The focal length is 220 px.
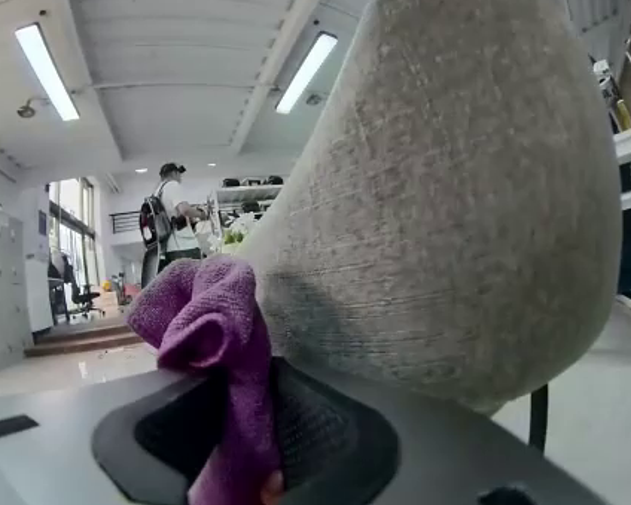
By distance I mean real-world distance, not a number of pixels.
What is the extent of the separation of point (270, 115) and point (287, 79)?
75.1cm

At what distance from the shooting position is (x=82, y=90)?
4.113ft

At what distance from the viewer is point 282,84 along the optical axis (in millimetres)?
2582

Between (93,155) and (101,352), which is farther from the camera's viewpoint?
(93,155)

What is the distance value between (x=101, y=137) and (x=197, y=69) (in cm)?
179.5

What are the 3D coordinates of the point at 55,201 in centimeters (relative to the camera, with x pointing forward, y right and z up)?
(299.1, -601.9, 124.9)

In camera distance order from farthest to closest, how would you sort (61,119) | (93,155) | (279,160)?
(279,160), (93,155), (61,119)

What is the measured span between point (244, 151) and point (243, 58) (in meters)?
1.955

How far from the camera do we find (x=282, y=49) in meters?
1.854

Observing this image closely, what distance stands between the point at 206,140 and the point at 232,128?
0.528 meters

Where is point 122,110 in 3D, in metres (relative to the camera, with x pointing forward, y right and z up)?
(1.883, -2.347, 1.877)

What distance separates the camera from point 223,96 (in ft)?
8.005

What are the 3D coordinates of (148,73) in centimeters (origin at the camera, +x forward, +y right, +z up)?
(159.8, -169.6, 201.5)

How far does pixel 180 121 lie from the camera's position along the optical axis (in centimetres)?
257.0

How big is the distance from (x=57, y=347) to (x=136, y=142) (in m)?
3.221

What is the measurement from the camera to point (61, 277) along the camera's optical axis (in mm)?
2629

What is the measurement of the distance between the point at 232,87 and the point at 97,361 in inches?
140.63

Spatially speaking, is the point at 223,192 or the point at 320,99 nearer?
the point at 320,99

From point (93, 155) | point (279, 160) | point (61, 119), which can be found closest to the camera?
point (61, 119)

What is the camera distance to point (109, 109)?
5.699 ft

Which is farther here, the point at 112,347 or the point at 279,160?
the point at 279,160

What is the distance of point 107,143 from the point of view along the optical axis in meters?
2.140

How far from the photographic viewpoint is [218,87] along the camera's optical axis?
225.2 cm
